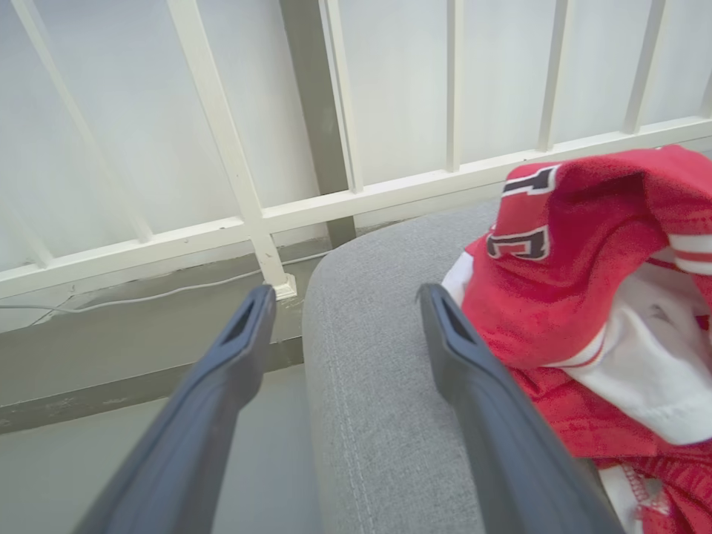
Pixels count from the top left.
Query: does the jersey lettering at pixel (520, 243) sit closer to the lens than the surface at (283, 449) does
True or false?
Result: true
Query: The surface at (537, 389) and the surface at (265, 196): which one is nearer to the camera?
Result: the surface at (537, 389)
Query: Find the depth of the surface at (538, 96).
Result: approx. 82.5 centimeters
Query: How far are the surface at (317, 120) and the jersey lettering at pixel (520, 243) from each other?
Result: approx. 68.3 centimeters
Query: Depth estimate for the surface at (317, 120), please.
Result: approx. 75.5 centimeters
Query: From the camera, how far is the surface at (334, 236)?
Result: approx. 89.7 centimeters
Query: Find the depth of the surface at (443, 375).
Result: approx. 8.7 centimeters
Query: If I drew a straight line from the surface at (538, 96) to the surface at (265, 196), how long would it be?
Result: approx. 67.1 centimeters
